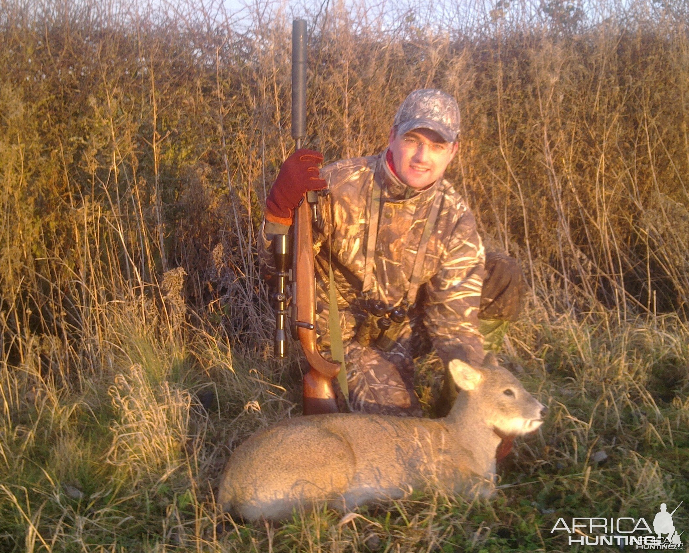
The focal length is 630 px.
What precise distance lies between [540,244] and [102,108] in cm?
438

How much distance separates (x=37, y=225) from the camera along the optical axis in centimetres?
508

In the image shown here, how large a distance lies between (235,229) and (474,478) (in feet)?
11.2

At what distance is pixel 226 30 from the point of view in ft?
20.0

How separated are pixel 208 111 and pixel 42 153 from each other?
147 centimetres

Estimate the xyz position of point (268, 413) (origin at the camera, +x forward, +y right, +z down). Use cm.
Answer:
(418, -51, 91)

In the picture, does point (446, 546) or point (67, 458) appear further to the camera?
point (67, 458)

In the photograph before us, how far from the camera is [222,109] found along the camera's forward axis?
5691 millimetres

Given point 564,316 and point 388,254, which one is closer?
point 388,254

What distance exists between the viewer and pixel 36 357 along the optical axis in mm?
4875

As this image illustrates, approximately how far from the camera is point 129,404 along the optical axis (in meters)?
3.96

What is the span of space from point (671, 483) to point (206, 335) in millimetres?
3253

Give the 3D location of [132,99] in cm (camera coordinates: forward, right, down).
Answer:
(552, -187, -157)

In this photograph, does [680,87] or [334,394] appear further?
[680,87]

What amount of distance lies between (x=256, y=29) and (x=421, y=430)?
14.0ft

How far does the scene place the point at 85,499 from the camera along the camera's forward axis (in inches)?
127

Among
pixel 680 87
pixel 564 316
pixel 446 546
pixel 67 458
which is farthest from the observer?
pixel 680 87

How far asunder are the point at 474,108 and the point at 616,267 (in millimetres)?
2200

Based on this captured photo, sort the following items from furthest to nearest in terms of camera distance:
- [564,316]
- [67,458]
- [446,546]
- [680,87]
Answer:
[680,87] → [564,316] → [67,458] → [446,546]

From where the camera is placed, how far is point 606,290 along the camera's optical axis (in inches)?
257

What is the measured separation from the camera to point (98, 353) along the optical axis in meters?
4.69

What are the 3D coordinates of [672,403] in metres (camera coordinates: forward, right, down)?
(3.93, 2.06, 0.80)

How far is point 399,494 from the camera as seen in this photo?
312 centimetres
